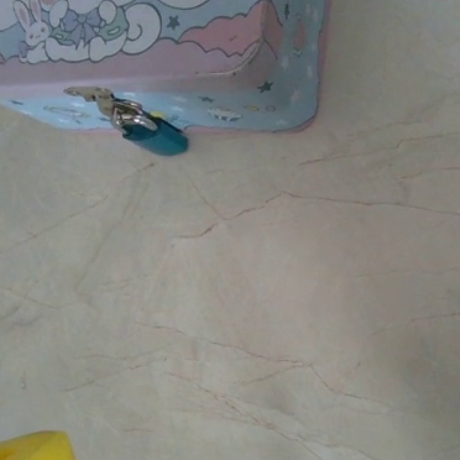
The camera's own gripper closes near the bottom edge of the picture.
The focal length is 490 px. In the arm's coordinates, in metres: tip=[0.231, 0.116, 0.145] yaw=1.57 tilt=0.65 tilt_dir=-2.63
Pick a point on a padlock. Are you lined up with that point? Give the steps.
Padlock: pixel (156, 134)
Where the gripper would land if it went straight down: (393, 375)
Gap right in the image: about -0.110 m
Gap up in the image: about 0.120 m
Image right, in the arm's axes = (cos(yaw), sin(yaw)) = (cos(1.57), sin(1.57)) = (0.001, 1.000)
Image up, in the arm's axes = (-sin(yaw), cos(yaw)) = (-1.000, 0.001)
Move = gap right * image right + gap up * image up = -0.110 * (0.001, 1.000) + 0.120 * (-1.000, 0.001) = (-0.120, -0.110) m
Target = tip + move = (0.231, 0.116) + (-0.120, -0.110) = (0.111, 0.006) m
Length of the move = sqrt((-0.120)^2 + (-0.110)^2) = 0.163 m
Lined up (within 0.02 m)? 0.163 >= 0.02, so no
